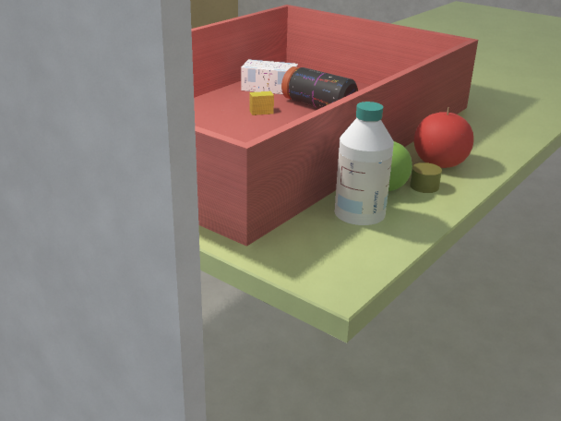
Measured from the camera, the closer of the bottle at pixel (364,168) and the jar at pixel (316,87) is the bottle.
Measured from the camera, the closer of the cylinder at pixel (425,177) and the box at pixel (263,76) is the cylinder.
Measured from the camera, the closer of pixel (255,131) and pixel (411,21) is pixel (255,131).
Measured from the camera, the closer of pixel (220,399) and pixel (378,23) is pixel (378,23).
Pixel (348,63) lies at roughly 1.28 meters from the camera.
